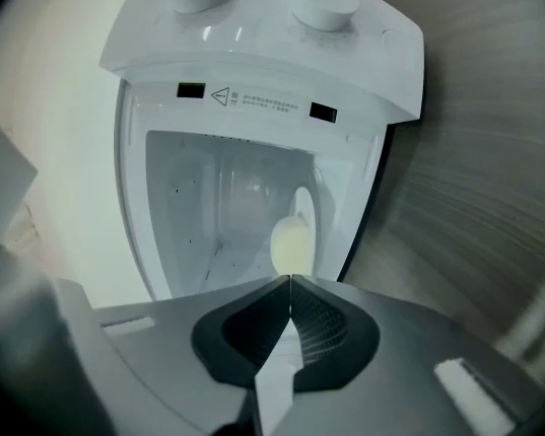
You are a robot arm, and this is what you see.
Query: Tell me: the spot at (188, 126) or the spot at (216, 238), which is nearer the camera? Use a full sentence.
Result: From the camera's viewpoint, the closer of the spot at (188, 126) and the spot at (216, 238) is the spot at (188, 126).
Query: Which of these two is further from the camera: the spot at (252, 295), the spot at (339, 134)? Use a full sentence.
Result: Between the spot at (252, 295) and the spot at (339, 134), the greater distance from the camera belongs to the spot at (339, 134).
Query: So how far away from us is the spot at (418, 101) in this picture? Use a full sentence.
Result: The spot at (418, 101) sits 6.5 cm from the camera.
